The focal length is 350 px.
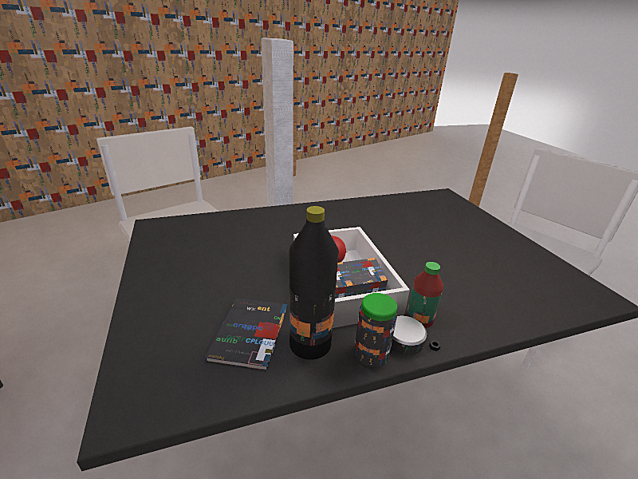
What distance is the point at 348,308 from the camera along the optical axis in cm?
76.9

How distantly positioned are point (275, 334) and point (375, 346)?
214 mm

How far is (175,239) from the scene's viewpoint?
1083 millimetres

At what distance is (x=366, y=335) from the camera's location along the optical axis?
65.8cm

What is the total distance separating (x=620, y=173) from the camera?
4.715 feet

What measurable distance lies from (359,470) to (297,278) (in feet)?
3.098

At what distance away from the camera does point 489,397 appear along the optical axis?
1.466 meters

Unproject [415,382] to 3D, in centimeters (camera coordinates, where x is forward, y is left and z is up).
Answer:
(151.9, -41.3, -61.2)

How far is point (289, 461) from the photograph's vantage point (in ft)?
3.998

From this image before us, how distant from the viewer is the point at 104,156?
60.17 inches

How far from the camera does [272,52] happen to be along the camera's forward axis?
5.587ft

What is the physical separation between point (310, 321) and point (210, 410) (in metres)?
0.227

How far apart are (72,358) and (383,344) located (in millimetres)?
1531

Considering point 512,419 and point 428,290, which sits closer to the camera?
point 428,290

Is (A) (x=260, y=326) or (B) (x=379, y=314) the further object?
(A) (x=260, y=326)

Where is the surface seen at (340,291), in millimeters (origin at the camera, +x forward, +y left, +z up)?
(813, -49, -120)

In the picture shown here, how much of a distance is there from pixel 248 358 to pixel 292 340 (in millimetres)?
91

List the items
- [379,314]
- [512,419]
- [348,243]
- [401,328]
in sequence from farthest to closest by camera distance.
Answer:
1. [512,419]
2. [348,243]
3. [401,328]
4. [379,314]

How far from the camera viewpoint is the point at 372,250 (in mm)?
942

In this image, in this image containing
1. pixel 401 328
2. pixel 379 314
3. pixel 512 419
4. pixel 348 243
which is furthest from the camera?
pixel 512 419

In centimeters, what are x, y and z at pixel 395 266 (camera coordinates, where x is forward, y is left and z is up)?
(100.5, -21.9, -7.6)

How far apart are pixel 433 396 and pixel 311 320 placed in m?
1.067
